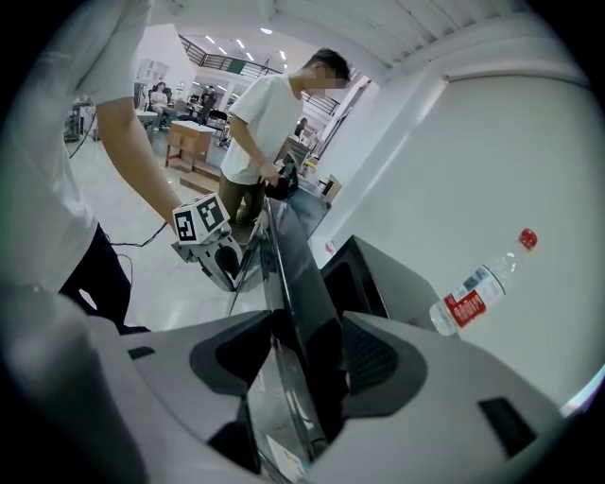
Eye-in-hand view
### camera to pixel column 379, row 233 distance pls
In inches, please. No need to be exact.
39

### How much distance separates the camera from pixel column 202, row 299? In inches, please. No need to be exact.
36

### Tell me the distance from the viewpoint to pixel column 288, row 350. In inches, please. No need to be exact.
3

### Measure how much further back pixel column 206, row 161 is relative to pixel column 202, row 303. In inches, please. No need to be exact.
44

